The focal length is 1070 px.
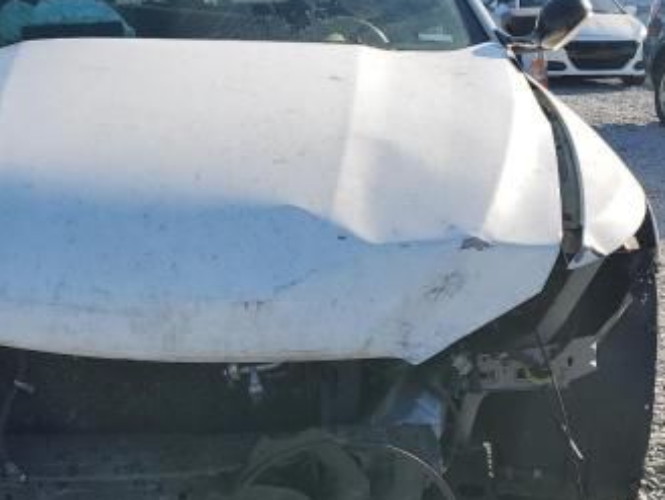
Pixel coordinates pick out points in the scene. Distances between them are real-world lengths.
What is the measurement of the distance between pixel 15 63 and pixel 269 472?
55.3 inches

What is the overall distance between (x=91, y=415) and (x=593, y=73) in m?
13.5

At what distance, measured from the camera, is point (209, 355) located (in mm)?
1934

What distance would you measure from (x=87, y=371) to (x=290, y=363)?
439 millimetres

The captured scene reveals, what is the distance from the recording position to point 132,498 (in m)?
1.97

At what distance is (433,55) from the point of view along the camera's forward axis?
3117mm

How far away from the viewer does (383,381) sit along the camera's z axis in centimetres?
221

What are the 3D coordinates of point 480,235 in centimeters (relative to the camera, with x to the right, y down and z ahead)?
(28, -3, 206)

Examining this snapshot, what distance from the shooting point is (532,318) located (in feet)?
7.35

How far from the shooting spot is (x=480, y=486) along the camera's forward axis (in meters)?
2.28

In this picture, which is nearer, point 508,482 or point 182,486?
point 182,486

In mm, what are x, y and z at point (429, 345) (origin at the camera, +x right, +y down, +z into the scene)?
(178, 177, 2018)

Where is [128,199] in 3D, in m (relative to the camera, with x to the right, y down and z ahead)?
(-0.40, -0.10, 2.05)

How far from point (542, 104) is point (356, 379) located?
109 cm

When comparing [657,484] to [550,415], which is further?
[657,484]

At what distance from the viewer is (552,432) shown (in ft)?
8.09

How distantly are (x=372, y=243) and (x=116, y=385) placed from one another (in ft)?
2.09

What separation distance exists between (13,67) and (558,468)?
169 centimetres

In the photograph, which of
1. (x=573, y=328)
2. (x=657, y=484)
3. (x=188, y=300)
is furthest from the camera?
(x=657, y=484)

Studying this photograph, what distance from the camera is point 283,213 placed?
203 centimetres

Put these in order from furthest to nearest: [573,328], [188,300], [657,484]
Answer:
[657,484] > [573,328] > [188,300]

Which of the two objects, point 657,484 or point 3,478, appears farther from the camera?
point 657,484

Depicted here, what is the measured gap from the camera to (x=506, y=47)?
11.5 feet
